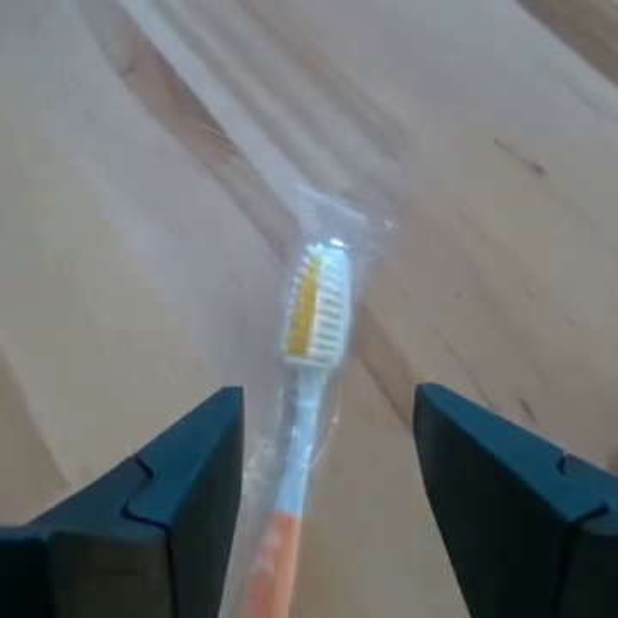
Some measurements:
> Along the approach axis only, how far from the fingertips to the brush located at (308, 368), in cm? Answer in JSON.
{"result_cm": 3.3}
